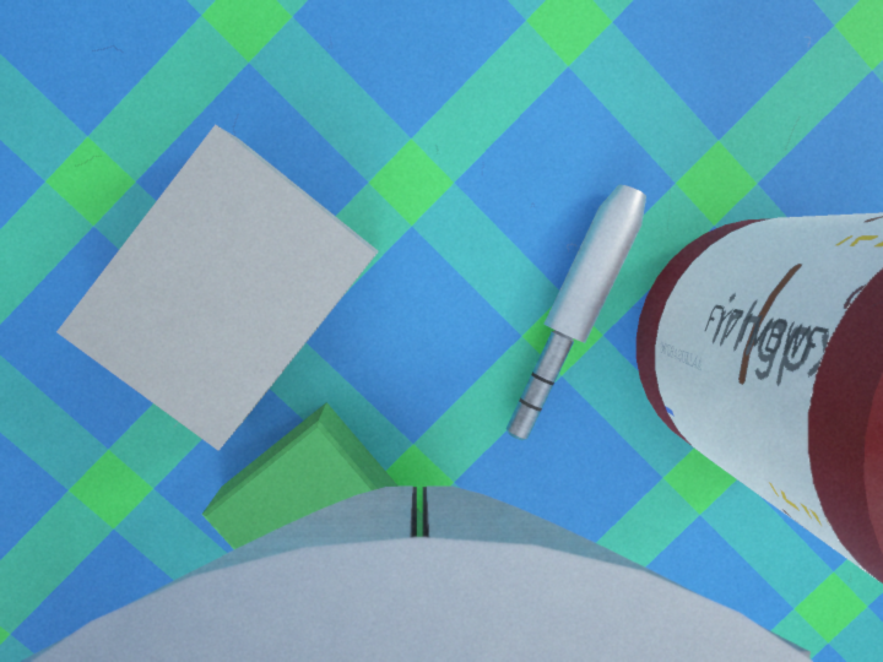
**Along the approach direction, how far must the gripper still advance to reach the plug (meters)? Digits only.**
0.069

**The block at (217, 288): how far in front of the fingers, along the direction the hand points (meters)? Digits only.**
0.055

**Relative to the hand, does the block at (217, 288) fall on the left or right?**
left

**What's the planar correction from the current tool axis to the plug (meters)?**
0.041 right; 0.025 up

